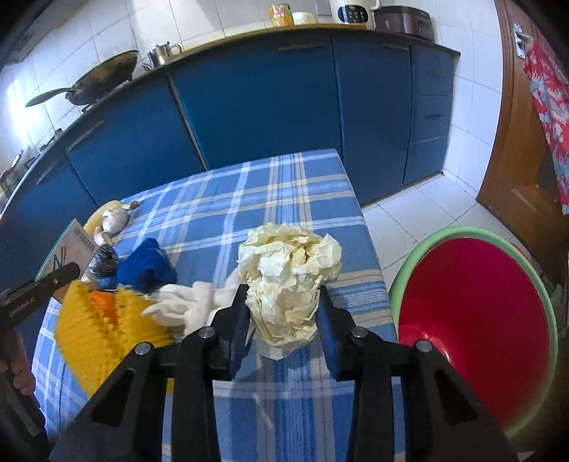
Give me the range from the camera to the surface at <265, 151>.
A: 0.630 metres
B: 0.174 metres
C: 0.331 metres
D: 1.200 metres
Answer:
A
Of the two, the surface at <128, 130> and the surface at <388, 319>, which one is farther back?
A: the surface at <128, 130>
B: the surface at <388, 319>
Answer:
A
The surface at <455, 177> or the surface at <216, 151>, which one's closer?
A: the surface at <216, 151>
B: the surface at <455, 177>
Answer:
A
